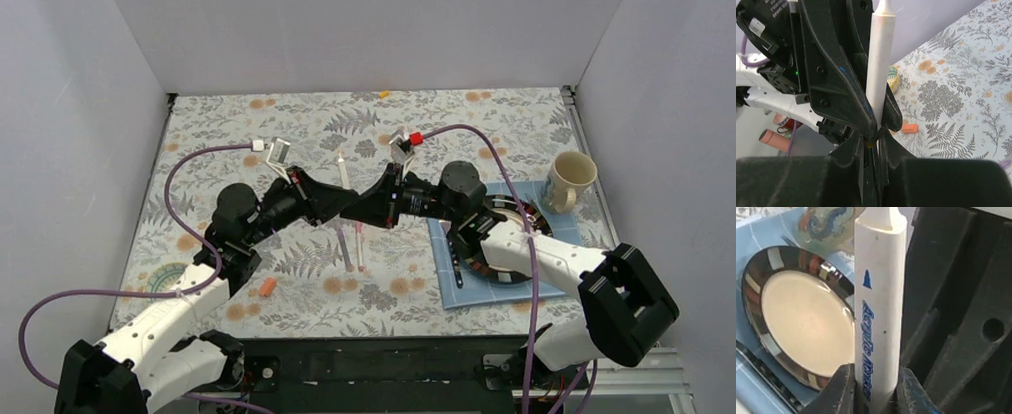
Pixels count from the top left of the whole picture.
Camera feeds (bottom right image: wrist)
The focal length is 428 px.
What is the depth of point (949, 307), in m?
0.18
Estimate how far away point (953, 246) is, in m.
0.17
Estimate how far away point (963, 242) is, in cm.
16.9
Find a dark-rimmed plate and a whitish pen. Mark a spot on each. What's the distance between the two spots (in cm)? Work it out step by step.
Dark-rimmed plate: at (799, 310), depth ≈ 55.0 cm
Whitish pen: at (875, 278), depth ≈ 10.2 cm
Difference in the image plane ≈ 10.2 cm
Depth difference = 55.0 - 10.2 = 44.8 cm
Total distance = sqrt(difference in the image plane^2 + depth difference^2) = sqrt(10.2^2 + 44.8^2) = 45.9 cm
